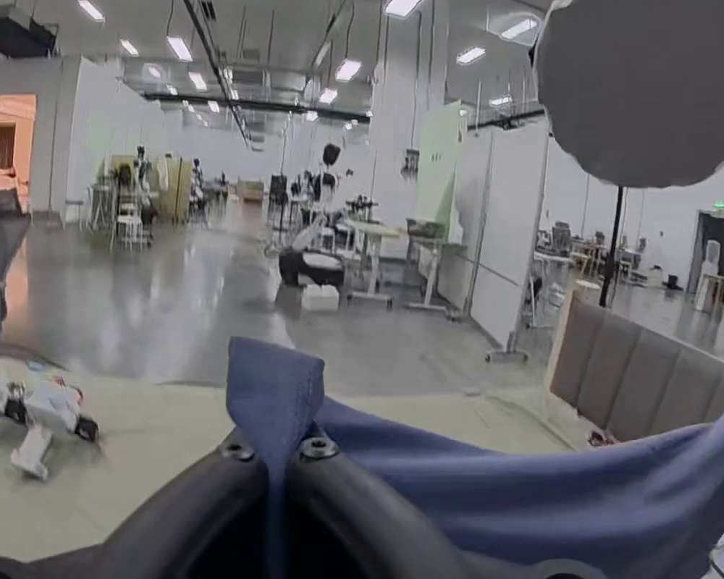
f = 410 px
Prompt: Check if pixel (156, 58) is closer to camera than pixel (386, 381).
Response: No.

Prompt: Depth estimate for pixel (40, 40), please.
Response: ~434 cm.

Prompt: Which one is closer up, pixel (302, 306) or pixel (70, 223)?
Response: Pixel (302, 306).

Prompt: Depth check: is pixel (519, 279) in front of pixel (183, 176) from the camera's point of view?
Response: Yes.

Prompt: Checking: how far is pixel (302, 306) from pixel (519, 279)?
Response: ~190 cm.

